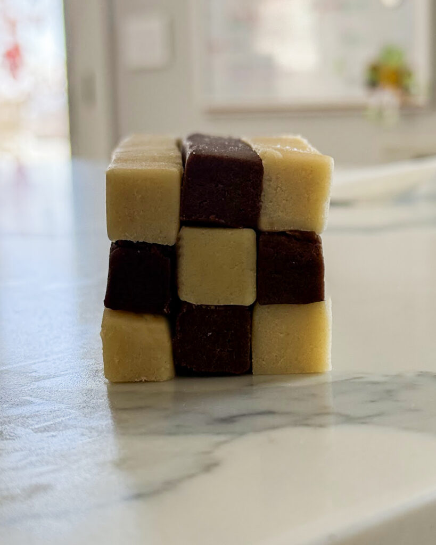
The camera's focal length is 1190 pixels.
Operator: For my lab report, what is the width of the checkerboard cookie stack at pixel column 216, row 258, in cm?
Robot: Close to 3.9 centimeters.
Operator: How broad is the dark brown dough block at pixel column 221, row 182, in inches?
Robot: It's about 0.6 inches across.
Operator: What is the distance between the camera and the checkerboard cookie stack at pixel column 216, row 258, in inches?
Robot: The camera is 8.4 inches from the checkerboard cookie stack at pixel column 216, row 258.
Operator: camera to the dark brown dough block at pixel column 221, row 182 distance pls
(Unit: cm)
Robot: About 20.9 centimeters.
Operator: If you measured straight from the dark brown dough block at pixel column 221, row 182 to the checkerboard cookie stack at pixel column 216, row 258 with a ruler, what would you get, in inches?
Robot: Straight line: 0.6 inches.
